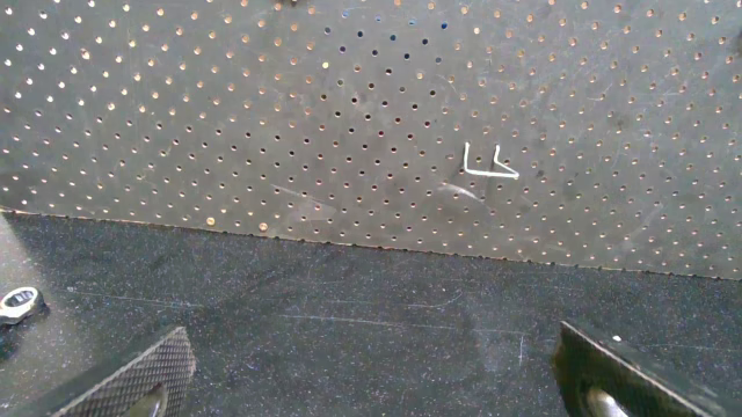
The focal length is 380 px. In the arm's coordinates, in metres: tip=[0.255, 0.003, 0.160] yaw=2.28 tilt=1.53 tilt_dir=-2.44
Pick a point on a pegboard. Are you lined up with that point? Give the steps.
Pegboard: at (261, 117)
Where the gripper would land, going straight down: below the image
Error right in the image ≈ -0.103 m
Error up in the image ≈ 0.247 m
Image right, in the arm's axes = (cos(yaw), sin(yaw)) = (cos(2.28), sin(2.28)) = (-0.651, 0.759)
Image up, in the arm's axes = (-sin(yaw), cos(yaw)) = (-0.759, -0.651)
Move = error right * image right + error up * image up = -0.103 * (-0.651, 0.759) + 0.247 * (-0.759, -0.651) = (-0.120, -0.239) m
Target = tip + move = (0.255, 0.003) + (-0.120, -0.239) = (0.135, -0.236) m
Length of the move = sqrt((-0.120)^2 + (-0.239)^2) = 0.267 m
Lined up (within 0.02 m)? 0.267 >= 0.02, so no
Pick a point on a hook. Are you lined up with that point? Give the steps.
Hook: at (514, 175)
Where the gripper would land, going straight down: below the image
Error right in the image ≈ 0.117 m
Error up in the image ≈ 0.228 m
Image right, in the arm's axes = (cos(yaw), sin(yaw)) = (cos(2.28), sin(2.28)) = (-0.651, 0.759)
Image up, in the arm's axes = (-sin(yaw), cos(yaw)) = (-0.759, -0.651)
Move = error right * image right + error up * image up = 0.117 * (-0.651, 0.759) + 0.228 * (-0.759, -0.651) = (-0.249, -0.060) m
Target = tip + move = (0.255, 0.003) + (-0.249, -0.060) = (0.006, -0.057) m
Length of the move = sqrt((-0.249)^2 + (-0.060)^2) = 0.256 m
Lined up (within 0.02 m)? 0.256 >= 0.02, so no
